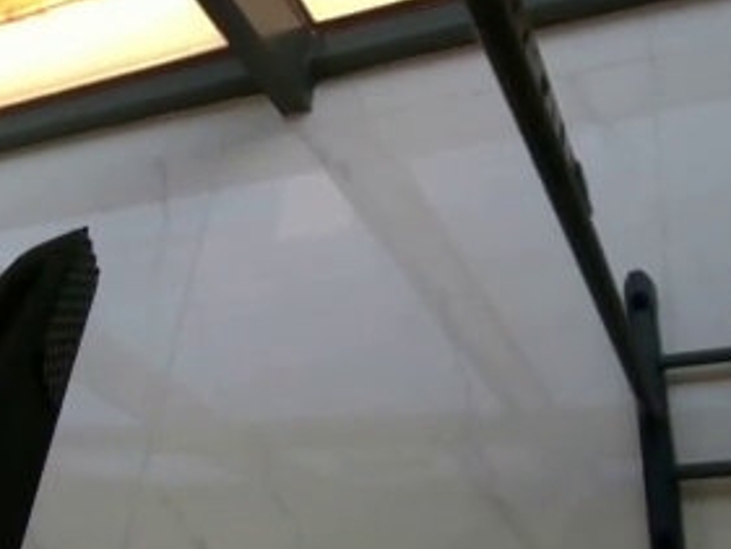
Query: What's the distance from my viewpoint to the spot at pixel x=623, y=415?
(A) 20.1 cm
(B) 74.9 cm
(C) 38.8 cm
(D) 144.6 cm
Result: (B)
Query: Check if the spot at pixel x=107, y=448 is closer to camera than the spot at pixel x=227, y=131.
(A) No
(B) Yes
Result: (B)
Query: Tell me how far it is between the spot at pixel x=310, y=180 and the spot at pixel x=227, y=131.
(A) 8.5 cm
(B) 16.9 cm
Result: (B)
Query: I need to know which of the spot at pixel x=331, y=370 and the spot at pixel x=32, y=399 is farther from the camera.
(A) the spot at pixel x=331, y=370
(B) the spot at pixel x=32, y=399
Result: (A)
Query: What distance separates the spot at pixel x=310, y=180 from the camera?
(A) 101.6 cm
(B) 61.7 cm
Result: (A)
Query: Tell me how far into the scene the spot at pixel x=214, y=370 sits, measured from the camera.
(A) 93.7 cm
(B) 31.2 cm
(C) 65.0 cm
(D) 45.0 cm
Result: (A)
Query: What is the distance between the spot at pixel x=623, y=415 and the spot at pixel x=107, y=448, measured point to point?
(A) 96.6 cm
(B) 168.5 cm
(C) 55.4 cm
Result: (C)
